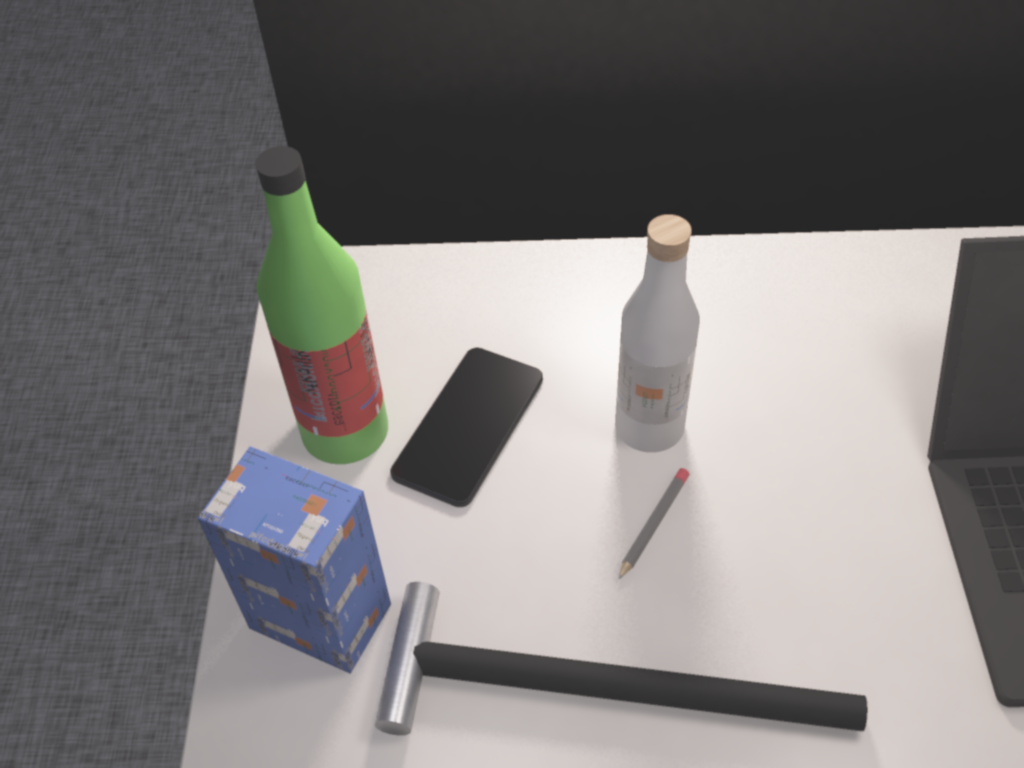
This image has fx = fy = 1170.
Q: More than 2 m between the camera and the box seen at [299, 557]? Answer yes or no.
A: No.
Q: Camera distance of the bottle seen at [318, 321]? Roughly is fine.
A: Approx. 0.84 m.
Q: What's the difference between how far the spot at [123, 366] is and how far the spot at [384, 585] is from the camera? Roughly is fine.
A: Approx. 1.19 m.
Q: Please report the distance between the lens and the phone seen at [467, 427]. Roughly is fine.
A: Approx. 0.99 m.
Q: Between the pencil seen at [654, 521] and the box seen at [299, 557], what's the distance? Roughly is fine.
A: Approx. 0.31 m.
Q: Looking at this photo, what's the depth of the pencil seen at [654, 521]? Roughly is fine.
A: Approx. 0.93 m.
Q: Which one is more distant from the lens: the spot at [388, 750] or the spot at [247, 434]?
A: The spot at [247, 434].
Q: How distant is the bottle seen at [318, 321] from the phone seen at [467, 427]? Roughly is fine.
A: Approx. 0.20 m.
